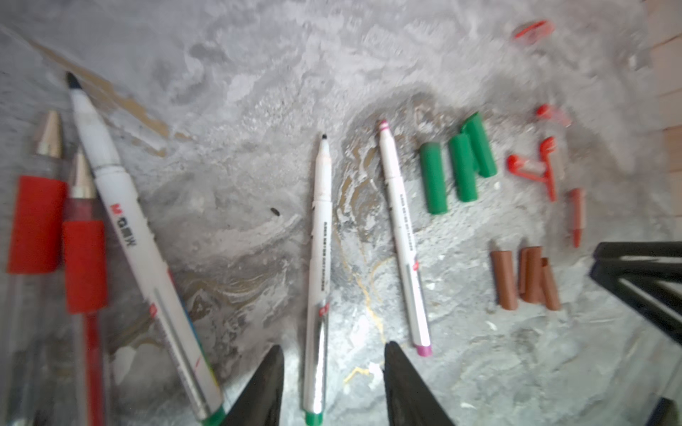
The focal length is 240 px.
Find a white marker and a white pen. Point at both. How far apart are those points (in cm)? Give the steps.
White marker: at (117, 191), depth ≈ 8.5 cm
White pen: at (406, 244), depth ≈ 13.3 cm
Gap in the image plane ≈ 11.9 cm
Depth gap = 13.3 - 8.5 = 4.8 cm
Distance = √(gap in the image plane² + depth gap²) = √(11.9² + 4.8²) = 12.8 cm
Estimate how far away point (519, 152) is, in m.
0.192
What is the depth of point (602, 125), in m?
0.251
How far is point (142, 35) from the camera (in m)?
0.094
